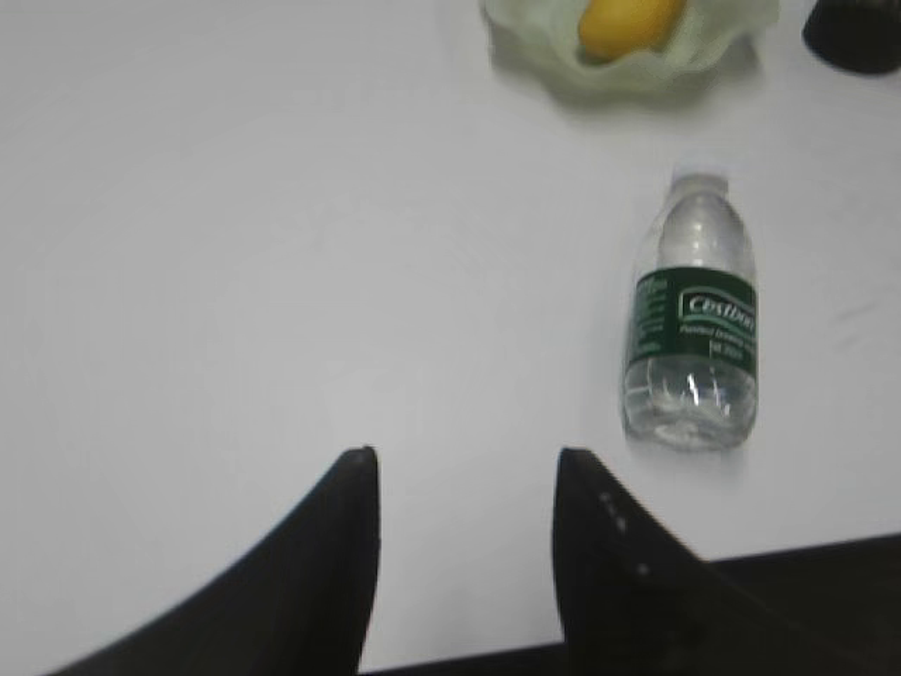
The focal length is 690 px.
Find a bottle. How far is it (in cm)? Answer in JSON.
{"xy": [690, 383], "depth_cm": 31.1}
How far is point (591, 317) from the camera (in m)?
0.392
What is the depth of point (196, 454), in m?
0.346
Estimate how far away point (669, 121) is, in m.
0.478
